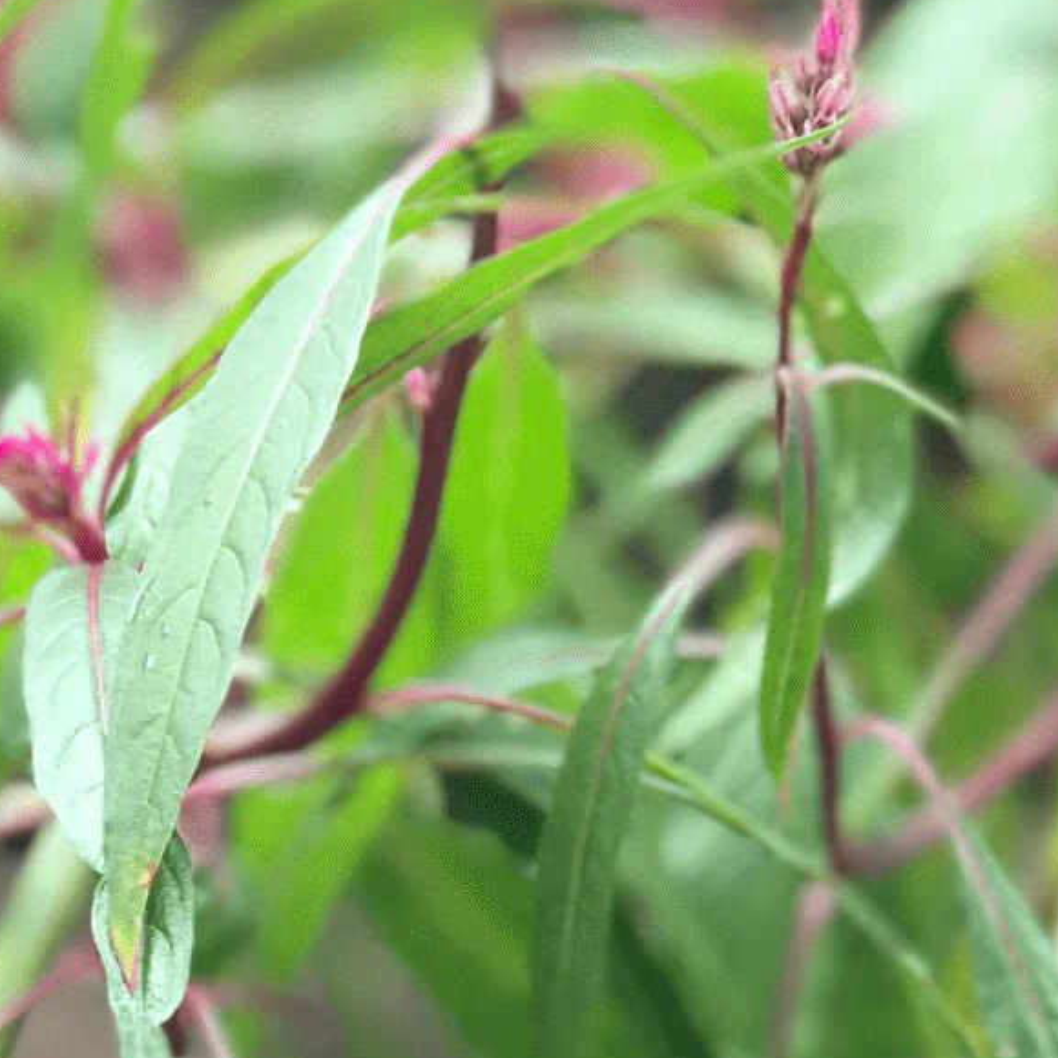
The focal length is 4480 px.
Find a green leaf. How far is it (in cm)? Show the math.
Location: (223, 542)
Edges: (115, 958), (389, 181)
Span in the image = √((389 − 115)² + (958 − 181)²) = 824 px
True span ≈ 7.5 cm
Distance = focal length × true span ÷ span in the image = 4480 × 7.5 ÷ 824 = 40.8 cm
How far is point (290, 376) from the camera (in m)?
0.415
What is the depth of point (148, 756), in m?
0.397
